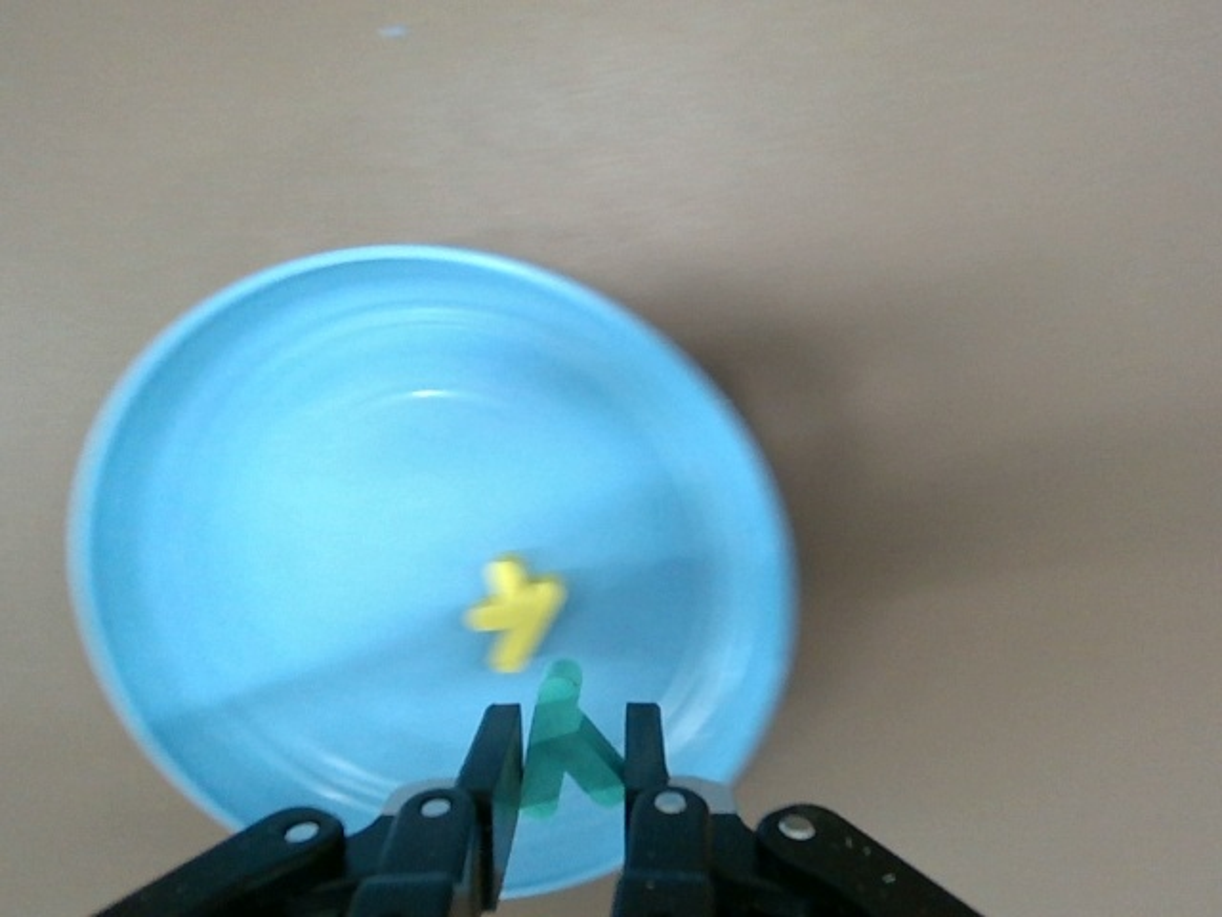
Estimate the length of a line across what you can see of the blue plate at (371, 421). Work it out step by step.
Real span ~ 19.3 cm
Edges: (71, 575), (770, 484)
Apparent span = sqrt((770 - 71)**2 + (575 - 484)**2) = 705 px
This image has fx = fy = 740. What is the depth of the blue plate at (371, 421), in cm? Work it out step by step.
Distance = focal length * real span / apparent span = 740 * 19.3 / 705 = 20.3 cm
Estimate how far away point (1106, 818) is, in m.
0.249
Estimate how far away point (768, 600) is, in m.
0.202
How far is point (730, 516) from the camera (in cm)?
20.1
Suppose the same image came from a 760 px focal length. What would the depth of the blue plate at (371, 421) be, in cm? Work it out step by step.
Distance = focal length * real span / apparent span = 760 * 19.3 / 705 = 20.8 cm
